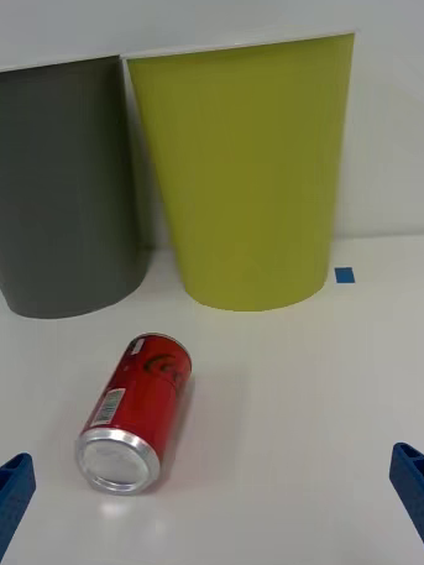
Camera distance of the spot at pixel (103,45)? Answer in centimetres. 54.8 centimeters
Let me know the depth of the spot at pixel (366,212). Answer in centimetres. 60.9 centimeters
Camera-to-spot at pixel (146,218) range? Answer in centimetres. 62.8 centimeters
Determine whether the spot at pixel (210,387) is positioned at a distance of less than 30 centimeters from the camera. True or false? false
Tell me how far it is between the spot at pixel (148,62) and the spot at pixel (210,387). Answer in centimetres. 25.3 centimeters
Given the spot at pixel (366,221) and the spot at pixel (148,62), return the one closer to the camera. the spot at pixel (148,62)
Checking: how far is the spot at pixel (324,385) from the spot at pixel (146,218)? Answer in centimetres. 35.0 centimeters
